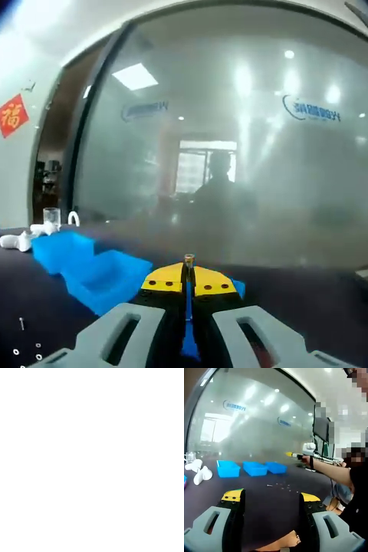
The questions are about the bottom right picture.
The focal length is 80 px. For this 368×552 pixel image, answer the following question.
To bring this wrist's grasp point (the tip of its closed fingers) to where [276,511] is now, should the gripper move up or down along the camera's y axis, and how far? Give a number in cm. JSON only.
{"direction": "down", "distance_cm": 10.4}

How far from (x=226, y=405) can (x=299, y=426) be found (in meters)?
1.054

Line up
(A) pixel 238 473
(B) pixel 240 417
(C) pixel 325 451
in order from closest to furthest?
(A) pixel 238 473 → (B) pixel 240 417 → (C) pixel 325 451

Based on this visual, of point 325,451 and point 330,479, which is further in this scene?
point 325,451

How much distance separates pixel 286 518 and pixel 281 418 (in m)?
1.014

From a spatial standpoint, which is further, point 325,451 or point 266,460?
point 325,451

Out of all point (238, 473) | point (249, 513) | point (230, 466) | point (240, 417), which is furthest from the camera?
point (240, 417)

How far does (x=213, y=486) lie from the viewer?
0.234 m

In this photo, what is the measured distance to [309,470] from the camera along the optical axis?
823 mm

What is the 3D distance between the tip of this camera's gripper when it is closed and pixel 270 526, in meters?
0.111

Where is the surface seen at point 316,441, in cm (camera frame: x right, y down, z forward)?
(56.4, -25.0, 102.1)

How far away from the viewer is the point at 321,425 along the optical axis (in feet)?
2.939

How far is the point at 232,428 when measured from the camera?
0.612 metres

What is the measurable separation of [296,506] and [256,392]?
1.010 meters

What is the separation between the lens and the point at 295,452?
3.996 feet

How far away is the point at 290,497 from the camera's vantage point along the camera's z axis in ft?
0.938

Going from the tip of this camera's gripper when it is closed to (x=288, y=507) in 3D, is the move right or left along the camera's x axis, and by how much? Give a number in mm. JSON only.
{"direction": "right", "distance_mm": 47}

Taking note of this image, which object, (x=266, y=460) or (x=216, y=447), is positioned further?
(x=266, y=460)

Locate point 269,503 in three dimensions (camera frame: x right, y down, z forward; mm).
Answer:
(-18, 142, 234)

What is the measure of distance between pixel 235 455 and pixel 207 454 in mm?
275

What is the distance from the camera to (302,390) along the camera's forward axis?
1.076m

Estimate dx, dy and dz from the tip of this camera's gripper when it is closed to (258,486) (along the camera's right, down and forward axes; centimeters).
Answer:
(-7.0, 7.2, 22.1)

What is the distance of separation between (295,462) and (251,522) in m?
1.190

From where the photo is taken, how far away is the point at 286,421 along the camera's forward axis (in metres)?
0.982

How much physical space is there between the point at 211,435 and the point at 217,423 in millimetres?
120

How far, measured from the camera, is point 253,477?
429 millimetres

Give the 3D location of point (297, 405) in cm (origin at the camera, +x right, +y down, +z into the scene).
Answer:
(35.2, -87.5, 105.1)
